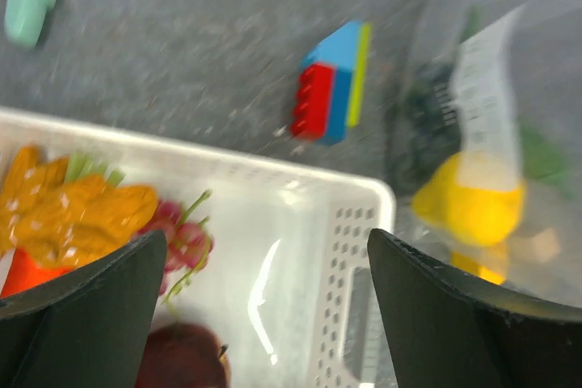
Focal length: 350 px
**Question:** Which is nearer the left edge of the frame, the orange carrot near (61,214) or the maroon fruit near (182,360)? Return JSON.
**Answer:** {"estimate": "the orange carrot"}

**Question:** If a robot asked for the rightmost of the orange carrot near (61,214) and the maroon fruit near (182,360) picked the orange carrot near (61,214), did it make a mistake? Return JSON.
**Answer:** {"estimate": "yes"}

